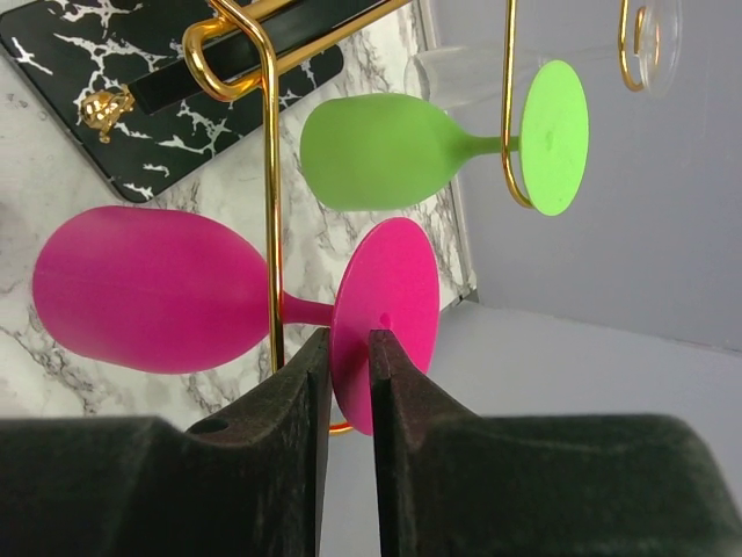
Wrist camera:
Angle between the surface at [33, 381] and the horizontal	0 degrees
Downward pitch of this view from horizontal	44 degrees
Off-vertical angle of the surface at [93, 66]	90 degrees
